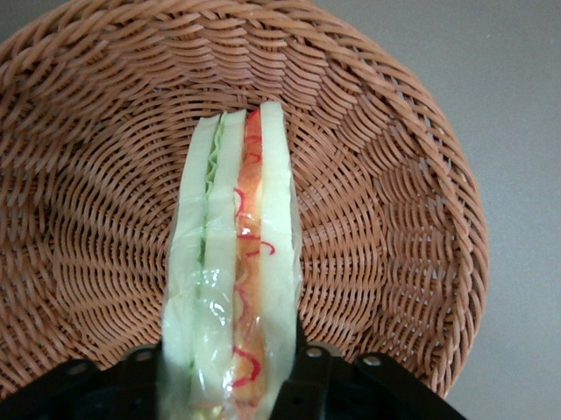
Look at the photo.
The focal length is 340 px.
Estimate how far from the lens the surface at (x=190, y=43) is.

The depth is 0.160 m.

Tell me which of the surface at (x=328, y=45) and the surface at (x=413, y=19) is more distant from the lens.

The surface at (x=413, y=19) is further.

So how far away from us is the surface at (x=283, y=308) in this picture?

0.129 m, roughly.

how far the surface at (x=413, y=19) from the surface at (x=328, y=45)

About 0.084 m apart.

I'd like the distance from the camera to the surface at (x=327, y=325).

Estimated at 0.225 m.

What's the spatial distance between the surface at (x=283, y=308) and the surface at (x=327, y=325)?

~0.107 m

The surface at (x=506, y=373) further away than the surface at (x=380, y=61)?

yes

